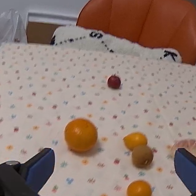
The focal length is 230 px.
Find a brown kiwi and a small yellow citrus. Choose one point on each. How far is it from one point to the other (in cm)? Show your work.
Brown kiwi: at (142, 155), depth ≈ 24.7 cm
Small yellow citrus: at (135, 140), depth ≈ 27.2 cm
Difference across the image ≈ 1.4 cm
Depth difference = 27.2 − 24.7 = 2.5 cm
Total distance = √(difference across the image² + depth difference²) = √(1.4² + 2.5²) = 2.9 cm
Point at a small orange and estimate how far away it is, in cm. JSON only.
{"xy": [139, 192], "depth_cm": 20.9}
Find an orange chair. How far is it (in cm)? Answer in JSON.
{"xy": [142, 18], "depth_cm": 85.4}
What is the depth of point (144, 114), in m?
0.352
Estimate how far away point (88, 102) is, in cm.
35.1
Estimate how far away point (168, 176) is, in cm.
25.4
